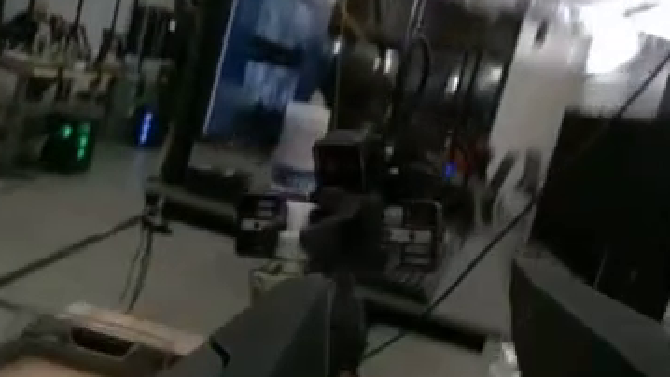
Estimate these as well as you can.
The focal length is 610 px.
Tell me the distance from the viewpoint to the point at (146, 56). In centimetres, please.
around 541.0 cm
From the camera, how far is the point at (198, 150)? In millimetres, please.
around 1231 mm
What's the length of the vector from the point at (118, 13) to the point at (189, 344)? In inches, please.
around 195.9 in
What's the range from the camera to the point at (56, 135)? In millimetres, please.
around 5234 mm
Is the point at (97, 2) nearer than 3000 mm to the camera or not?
no
